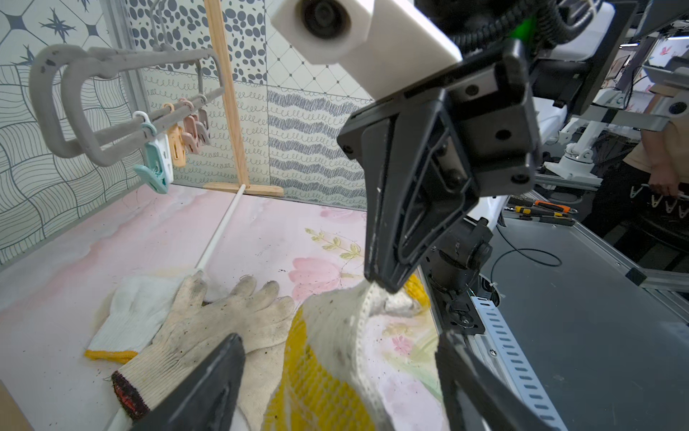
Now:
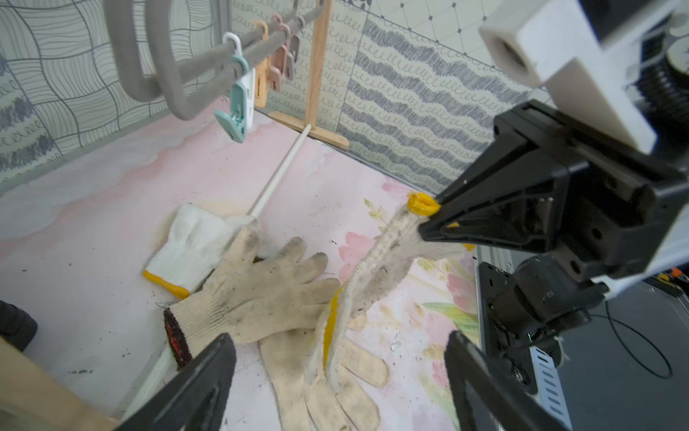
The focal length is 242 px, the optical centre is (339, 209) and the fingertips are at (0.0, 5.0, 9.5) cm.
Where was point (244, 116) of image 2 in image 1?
[163, 170]
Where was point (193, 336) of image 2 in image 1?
[146, 388]
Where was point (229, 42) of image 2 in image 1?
[138, 116]
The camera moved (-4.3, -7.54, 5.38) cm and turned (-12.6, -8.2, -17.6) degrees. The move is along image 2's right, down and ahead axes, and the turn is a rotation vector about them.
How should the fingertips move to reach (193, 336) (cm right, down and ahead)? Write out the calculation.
Match in image 1: (146, 388)
Lens distortion: small
Without the rotation = (146, 388) rotated by (12.6, 8.2, 17.6) degrees = (183, 257)
Disparity in y = 257 - 336 = -79 px
Pixels from centre = 257 - 209 = 48 px
Depth = (focal length * move down - pixels from centre * move ahead) / disparity = (242 * (-7.54) - 48 * 5.38) / (-79) = (-1824.68 - 258.24) / (-79) = -2082.92 / (-79) = 26.4 cm
Right of the camera ~ -16.1 cm
Down from the camera ~ 13.0 cm
From the fingertips = (right, down, depth) - fingertips = (-16.1, 13.0, 26.4) - (0.0, 5.0, 9.5) = (-16.1, 8.0, 16.9) cm
Between the fingers? no
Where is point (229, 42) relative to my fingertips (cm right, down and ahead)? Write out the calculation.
Match in image 1: (138, 116)
Lens distortion: small
Without the rotation = (138, 116) rotated by (12.6, 8.2, 17.6) degrees = (213, 5)
Disparity in y = 5 - 42 = -37 px
Pixels from centre = 5 - 209 = -204 px
Depth = (focal length * move down - pixels from centre * move ahead) / disparity = (242 * (-7.54) - (-204) * 5.38) / (-37) = (-1824.68 - (-1097.52)) / (-37) = -727.16 / (-37) = 19.7 cm
Right of the camera ~ -9.0 cm
Down from the camera ~ -12.8 cm
From the fingertips = (right, down, depth) - fingertips = (-9.0, -12.8, 19.7) - (0.0, 5.0, 9.5) = (-9.0, -17.8, 10.2) cm
Between the fingers? no
